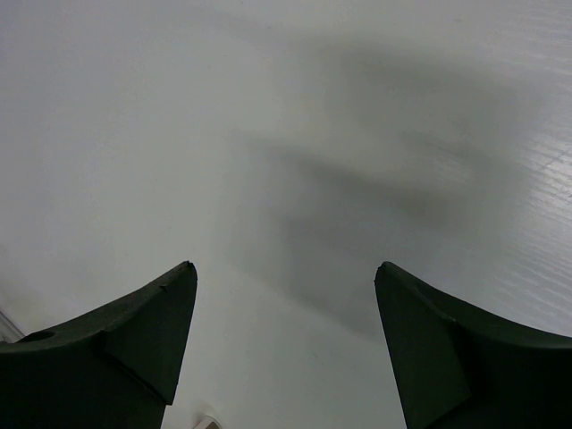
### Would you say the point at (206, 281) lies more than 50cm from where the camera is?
No

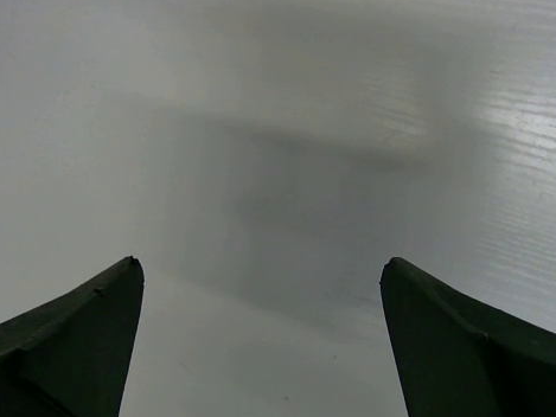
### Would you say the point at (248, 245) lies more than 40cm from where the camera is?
No

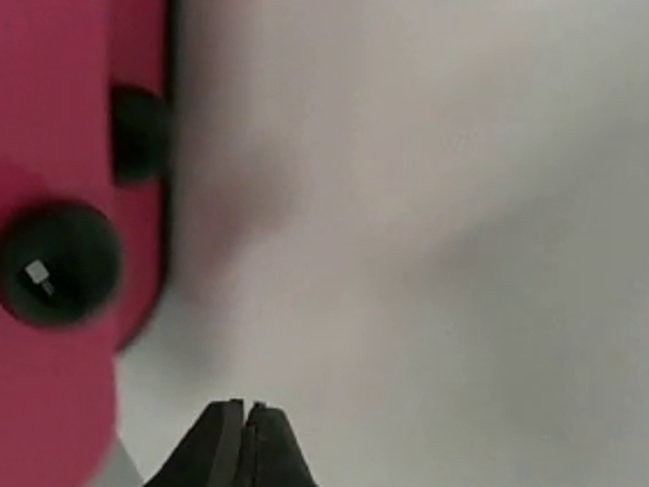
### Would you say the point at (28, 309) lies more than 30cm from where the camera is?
No

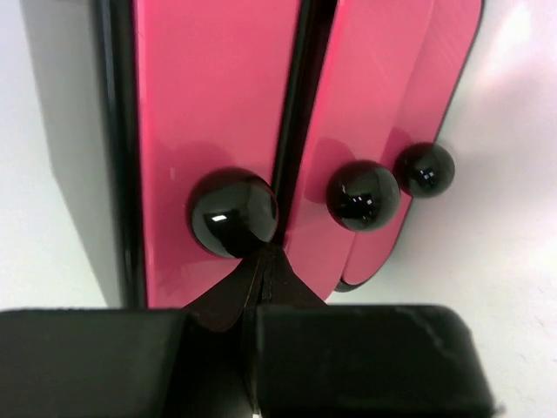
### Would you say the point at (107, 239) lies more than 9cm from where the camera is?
Yes

